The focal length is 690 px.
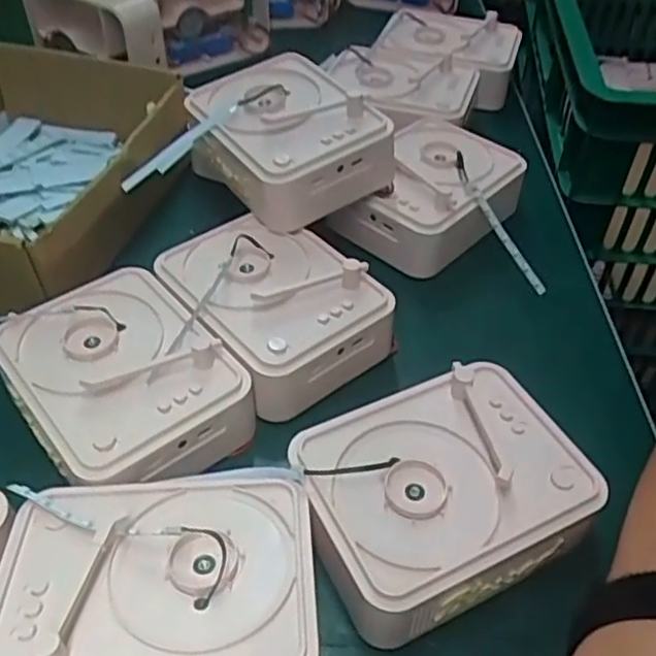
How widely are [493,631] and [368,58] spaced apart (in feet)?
1.550

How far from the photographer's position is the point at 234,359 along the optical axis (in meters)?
0.365

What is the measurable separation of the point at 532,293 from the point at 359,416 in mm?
166

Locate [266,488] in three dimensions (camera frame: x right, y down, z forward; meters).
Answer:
(-0.027, 0.072, 0.311)

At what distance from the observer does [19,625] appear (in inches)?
10.21

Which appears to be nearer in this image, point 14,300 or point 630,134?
point 14,300

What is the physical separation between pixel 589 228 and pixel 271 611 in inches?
17.97

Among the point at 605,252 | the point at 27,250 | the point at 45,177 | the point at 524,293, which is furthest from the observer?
the point at 605,252

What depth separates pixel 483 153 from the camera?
509mm

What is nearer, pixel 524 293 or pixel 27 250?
pixel 27 250

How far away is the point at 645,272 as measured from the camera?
2.054ft

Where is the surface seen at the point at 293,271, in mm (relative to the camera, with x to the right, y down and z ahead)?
(-21, -34, 420)

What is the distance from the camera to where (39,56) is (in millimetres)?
534

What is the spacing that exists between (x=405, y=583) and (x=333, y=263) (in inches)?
7.91

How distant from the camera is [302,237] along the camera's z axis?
17.05 inches

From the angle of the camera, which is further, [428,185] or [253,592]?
[428,185]

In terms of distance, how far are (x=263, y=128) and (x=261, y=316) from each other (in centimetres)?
12.7

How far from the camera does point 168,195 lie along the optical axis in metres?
0.555

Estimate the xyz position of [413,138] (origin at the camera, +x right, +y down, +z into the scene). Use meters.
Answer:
(0.063, -0.140, 0.513)

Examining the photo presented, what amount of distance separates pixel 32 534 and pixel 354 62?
458 mm

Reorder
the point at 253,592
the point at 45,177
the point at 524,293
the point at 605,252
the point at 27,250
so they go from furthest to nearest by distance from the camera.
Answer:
the point at 605,252 → the point at 45,177 → the point at 524,293 → the point at 27,250 → the point at 253,592

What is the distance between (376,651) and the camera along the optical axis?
0.303 meters

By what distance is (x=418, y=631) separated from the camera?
0.999 feet
